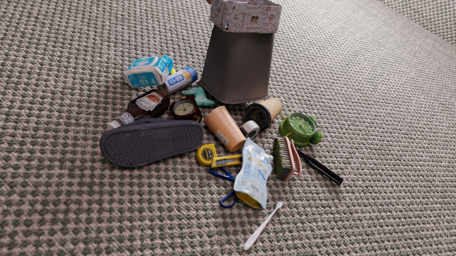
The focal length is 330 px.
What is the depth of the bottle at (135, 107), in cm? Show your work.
Edges: (107, 129), (168, 97)
True span across the view: about 19.1 cm
Apparent span = sqrt((168 - 107)^2 + (129 - 97)^2) = 69 px
Distance from the camera = focal length * true span / apparent span = 330 * 19.1 / 69 = 91.3 cm
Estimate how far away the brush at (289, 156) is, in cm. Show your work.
Edges: (277, 137), (287, 180)
True span across the view: about 13.4 cm
Apparent span = sqrt((287 - 277)^2 + (180 - 137)^2) = 44 px
Distance from the camera = focal length * true span / apparent span = 330 * 13.4 / 44 = 100.5 cm
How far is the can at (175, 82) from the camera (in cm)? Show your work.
Edges: (159, 90), (195, 71)
True span across the view: about 13.2 cm
Apparent span = sqrt((195 - 159)^2 + (90 - 71)^2) = 41 px
Distance from the camera = focal length * true span / apparent span = 330 * 13.2 / 41 = 106.2 cm
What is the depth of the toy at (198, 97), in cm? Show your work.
Edges: (182, 91), (215, 103)
True span across the view: about 11.1 cm
Apparent span = sqrt((215 - 182)^2 + (103 - 91)^2) = 35 px
Distance from the camera = focal length * true span / apparent span = 330 * 11.1 / 35 = 104.7 cm
